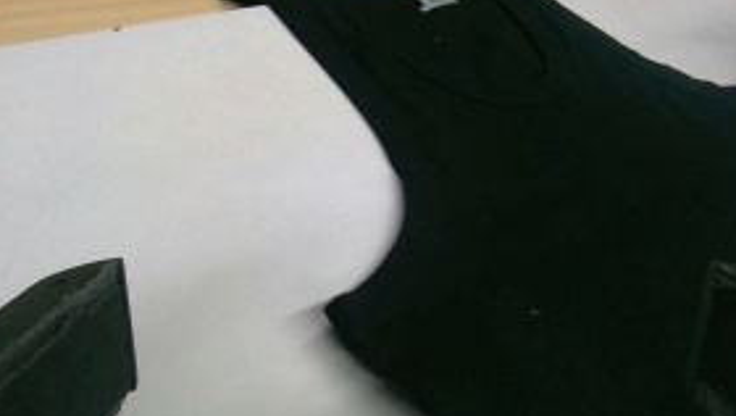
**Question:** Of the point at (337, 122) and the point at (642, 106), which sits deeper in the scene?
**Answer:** point at (642, 106)

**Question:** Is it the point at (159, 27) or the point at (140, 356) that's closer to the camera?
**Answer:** point at (140, 356)

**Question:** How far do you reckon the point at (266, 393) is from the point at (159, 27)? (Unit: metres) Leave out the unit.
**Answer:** 0.193

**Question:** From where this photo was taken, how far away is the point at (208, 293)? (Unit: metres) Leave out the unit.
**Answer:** 0.196

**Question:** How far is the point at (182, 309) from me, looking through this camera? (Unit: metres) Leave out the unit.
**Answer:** 0.189

